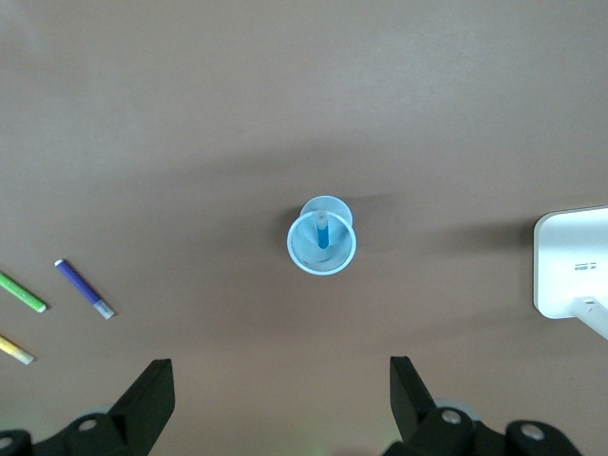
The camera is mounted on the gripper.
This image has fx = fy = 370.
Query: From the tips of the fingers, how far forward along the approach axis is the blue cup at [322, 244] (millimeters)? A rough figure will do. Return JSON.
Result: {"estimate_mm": 402}
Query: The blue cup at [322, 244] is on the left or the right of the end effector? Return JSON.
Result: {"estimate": "right"}
